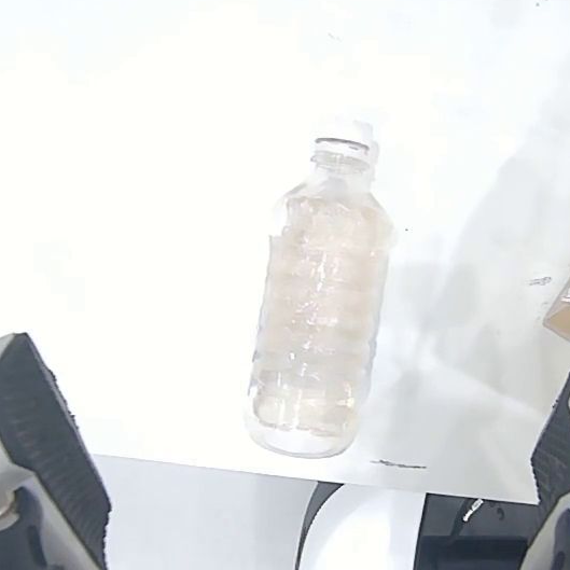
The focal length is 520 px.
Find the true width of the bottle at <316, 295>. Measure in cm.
6.5 centimetres, roughly.

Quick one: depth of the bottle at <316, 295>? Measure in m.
Roughly 0.271 metres.

